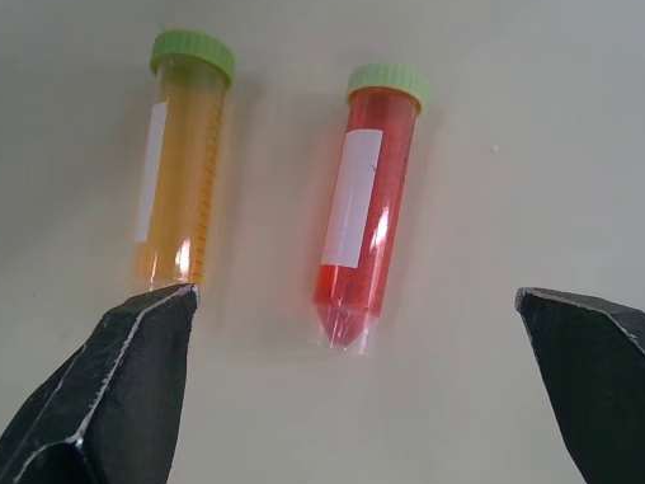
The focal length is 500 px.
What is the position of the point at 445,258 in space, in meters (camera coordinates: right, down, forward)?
(0.053, 0.007, 0.218)

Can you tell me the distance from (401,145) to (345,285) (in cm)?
6.3

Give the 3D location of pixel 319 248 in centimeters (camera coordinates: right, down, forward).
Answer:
(-0.1, 0.3, 21.5)

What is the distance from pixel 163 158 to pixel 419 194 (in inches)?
4.31

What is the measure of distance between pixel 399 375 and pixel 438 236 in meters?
0.062

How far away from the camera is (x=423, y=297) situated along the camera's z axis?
214mm

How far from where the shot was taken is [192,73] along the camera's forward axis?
7.96 inches

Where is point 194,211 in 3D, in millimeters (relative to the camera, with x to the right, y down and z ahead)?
(-50, -12, 199)

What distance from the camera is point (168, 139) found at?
0.194 metres

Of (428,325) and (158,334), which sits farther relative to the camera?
(428,325)

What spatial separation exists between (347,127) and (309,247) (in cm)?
5.3

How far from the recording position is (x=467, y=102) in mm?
233

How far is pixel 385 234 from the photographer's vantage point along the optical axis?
7.93 inches

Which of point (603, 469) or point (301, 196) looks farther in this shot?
point (301, 196)

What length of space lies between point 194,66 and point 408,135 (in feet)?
0.302

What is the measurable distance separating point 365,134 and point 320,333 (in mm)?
84

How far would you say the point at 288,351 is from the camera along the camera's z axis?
0.205 metres

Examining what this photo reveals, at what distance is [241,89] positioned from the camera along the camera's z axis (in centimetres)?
22.7

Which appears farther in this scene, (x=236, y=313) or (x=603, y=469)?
(x=236, y=313)

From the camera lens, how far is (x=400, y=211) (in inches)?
8.71

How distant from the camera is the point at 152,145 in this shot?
0.638 ft
